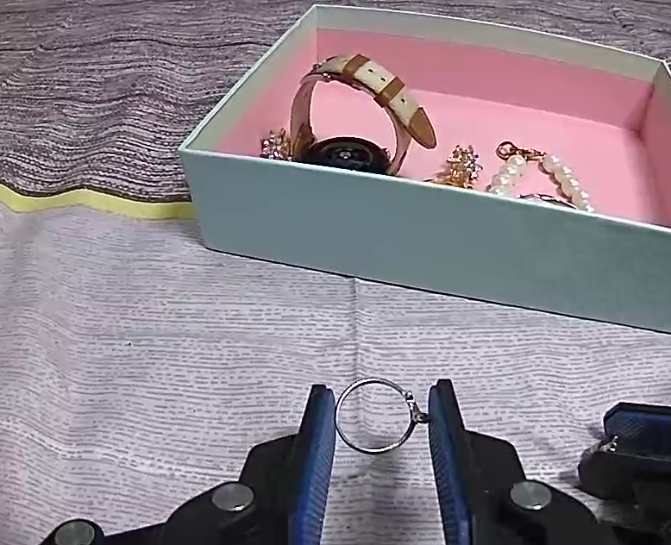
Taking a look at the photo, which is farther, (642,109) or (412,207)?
(642,109)

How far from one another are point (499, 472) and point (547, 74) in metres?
0.243

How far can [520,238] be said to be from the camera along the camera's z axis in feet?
0.538

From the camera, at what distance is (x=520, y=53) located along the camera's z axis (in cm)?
25.8

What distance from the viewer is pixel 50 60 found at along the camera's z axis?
325 mm

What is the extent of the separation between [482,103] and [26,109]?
28.0cm

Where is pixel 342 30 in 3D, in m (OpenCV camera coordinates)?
(0.002, -0.137, 0.279)

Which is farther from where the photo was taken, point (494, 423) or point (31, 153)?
point (31, 153)

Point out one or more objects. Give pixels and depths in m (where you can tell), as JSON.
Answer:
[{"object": "thin silver ring", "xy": [377, 416]}, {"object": "purple striped blanket", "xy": [40, 87], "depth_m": 0.300}, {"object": "pearl bracelet", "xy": [545, 178]}, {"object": "tan strap", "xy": [355, 117], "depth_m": 0.276}, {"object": "pale blue box", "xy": [472, 247], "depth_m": 0.173}]

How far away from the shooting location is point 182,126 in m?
0.278

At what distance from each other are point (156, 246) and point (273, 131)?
8.2 cm

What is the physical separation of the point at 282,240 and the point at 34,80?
25.0 cm

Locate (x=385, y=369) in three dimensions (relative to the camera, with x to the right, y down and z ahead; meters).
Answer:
(0.016, 0.032, 0.172)

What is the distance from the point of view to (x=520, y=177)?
0.238 m

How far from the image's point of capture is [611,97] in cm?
25.7

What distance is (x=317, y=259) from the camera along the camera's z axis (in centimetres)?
19.9

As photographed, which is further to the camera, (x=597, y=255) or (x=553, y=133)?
(x=553, y=133)

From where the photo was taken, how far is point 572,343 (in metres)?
0.175
